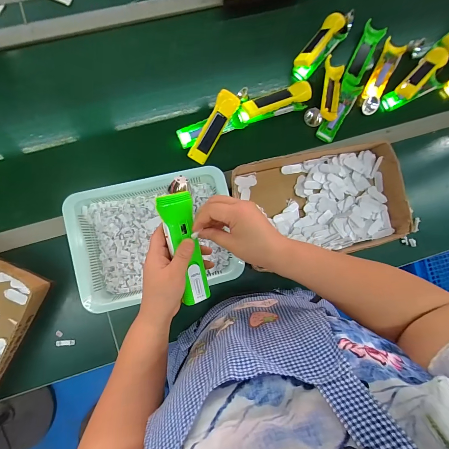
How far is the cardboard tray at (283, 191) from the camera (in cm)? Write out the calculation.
Endpoints: (232, 195), (400, 167)
True size ≈ 38.9 cm
Size in the image = √((400 - 232)² + (195 - 167)²) = 170 px
Focal length ≈ 270 px
Distance from the camera = focal length × true size / size in the image = 270 × 38.9 / 170 = 61.8 cm
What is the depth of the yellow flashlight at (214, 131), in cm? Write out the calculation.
Endpoints: (232, 93), (194, 160)
True size ≈ 17.6 cm
Size in the image = √((232 - 194)² + (160 - 93)²) = 77 px
Distance from the camera = focal length × true size / size in the image = 270 × 17.6 / 77 = 61.7 cm
